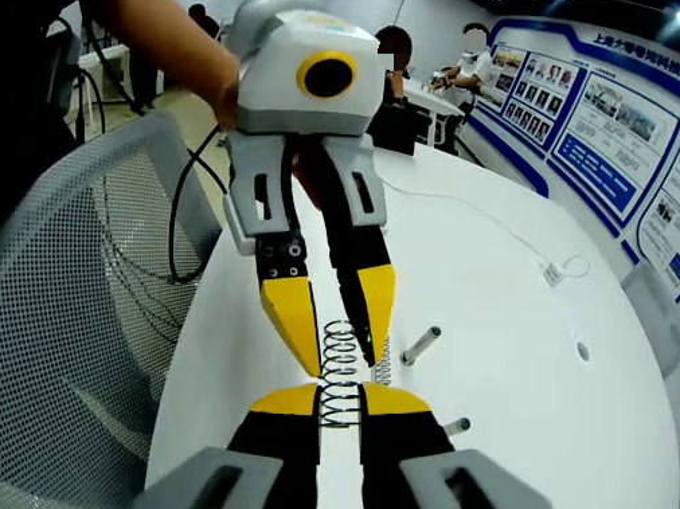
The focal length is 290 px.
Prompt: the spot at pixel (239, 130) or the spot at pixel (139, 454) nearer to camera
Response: the spot at pixel (239, 130)

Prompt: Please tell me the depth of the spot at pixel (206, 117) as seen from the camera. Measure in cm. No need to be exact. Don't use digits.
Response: two hundred forty-two centimetres

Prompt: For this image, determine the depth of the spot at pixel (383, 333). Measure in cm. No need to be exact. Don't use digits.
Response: thirteen centimetres

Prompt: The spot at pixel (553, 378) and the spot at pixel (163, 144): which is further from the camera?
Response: the spot at pixel (553, 378)

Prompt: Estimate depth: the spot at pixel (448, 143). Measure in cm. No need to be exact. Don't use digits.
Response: two hundred forty-one centimetres

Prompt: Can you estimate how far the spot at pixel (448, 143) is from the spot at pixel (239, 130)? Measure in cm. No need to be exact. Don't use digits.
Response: two hundred seventy-one centimetres

